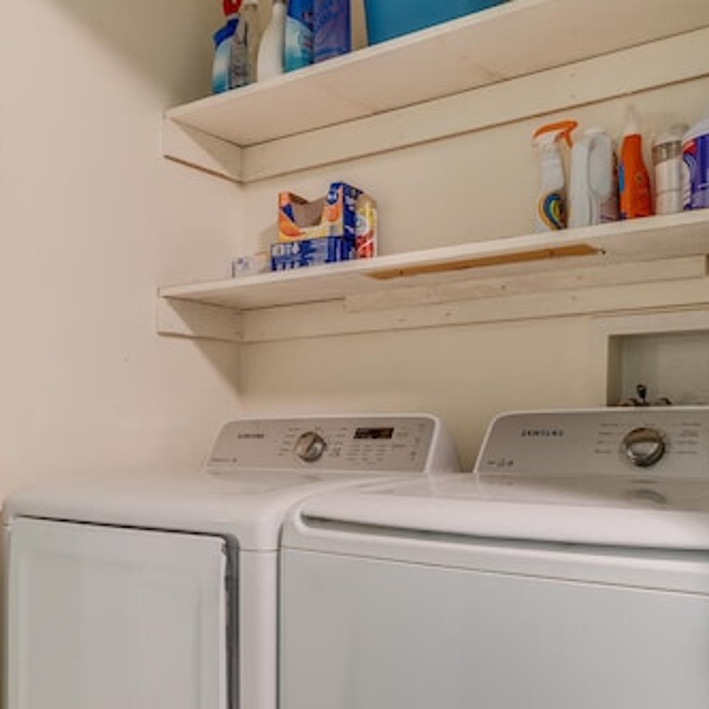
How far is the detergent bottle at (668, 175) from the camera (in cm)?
152.6
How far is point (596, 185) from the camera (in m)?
1.65
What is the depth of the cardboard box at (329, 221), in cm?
202.1
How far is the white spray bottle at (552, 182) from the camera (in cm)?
173.0
